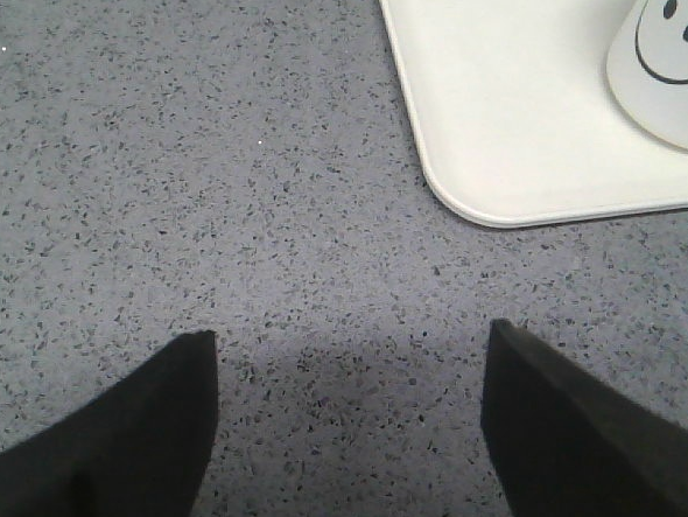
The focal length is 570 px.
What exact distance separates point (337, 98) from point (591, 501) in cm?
23.0

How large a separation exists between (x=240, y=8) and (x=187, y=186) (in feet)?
0.358

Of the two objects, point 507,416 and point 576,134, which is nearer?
point 507,416

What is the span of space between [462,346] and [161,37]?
8.08 inches

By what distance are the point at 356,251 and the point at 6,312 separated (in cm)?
13.5

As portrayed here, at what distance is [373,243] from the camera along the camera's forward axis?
24.3 centimetres

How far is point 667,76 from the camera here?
0.248 metres

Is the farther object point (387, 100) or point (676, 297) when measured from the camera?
point (387, 100)

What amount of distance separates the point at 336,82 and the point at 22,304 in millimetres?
166

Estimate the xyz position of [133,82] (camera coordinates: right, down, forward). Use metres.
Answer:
(-0.099, -0.083, 0.270)

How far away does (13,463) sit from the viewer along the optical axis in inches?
2.66

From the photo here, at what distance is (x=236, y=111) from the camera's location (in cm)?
26.7

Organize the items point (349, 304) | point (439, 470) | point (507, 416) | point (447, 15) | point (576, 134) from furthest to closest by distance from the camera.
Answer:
point (447, 15) > point (576, 134) > point (349, 304) > point (439, 470) > point (507, 416)

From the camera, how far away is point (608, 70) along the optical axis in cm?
28.6

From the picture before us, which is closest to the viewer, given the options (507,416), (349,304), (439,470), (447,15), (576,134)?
(507,416)

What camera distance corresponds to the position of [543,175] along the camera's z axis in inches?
10.36

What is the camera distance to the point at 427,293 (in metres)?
0.235

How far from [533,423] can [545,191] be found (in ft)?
0.608

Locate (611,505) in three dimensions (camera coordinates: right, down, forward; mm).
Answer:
(31, 29, 69)

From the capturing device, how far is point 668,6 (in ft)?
0.768

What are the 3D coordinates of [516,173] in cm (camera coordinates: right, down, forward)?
(7.9, -3.9, 26.3)

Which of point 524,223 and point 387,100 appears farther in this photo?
point 387,100

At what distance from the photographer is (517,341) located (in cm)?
10.5
